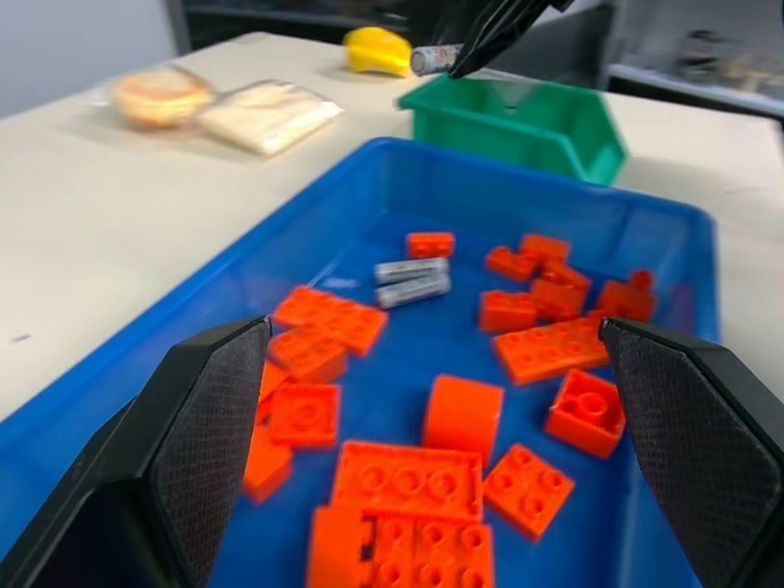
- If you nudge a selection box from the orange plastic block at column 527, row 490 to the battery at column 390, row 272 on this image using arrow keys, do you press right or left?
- Left
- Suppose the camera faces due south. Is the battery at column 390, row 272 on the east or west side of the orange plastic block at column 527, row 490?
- East
